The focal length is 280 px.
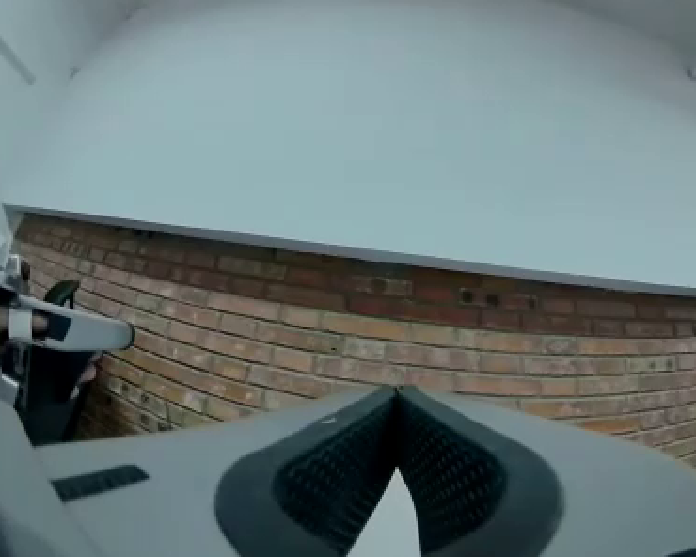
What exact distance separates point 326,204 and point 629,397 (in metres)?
1.03

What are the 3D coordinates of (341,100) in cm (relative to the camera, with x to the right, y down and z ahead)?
(-3.7, -55.4, 80.0)

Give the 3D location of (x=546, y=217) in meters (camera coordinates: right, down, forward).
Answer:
(0.508, -0.152, 0.610)

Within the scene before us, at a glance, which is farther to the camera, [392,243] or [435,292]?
[435,292]

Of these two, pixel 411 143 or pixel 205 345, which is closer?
pixel 411 143

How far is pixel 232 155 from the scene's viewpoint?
800 millimetres

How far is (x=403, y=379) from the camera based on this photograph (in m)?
0.71

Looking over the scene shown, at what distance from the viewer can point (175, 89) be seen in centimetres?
94.7

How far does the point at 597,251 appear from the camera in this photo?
1.848 ft

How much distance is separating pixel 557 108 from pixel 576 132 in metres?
0.12

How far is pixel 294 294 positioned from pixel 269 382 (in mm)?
248

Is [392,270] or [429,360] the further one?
[392,270]

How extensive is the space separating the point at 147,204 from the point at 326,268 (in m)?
0.60

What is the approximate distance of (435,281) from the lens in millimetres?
758

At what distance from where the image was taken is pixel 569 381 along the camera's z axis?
0.62 meters

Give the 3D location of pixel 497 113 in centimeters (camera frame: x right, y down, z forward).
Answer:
(45.2, -51.3, 71.4)

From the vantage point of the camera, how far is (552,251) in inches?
23.08

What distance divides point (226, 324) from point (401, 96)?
0.87 m

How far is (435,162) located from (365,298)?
41.6 centimetres

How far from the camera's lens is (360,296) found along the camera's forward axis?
2.565ft

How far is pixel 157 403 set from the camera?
2.599ft
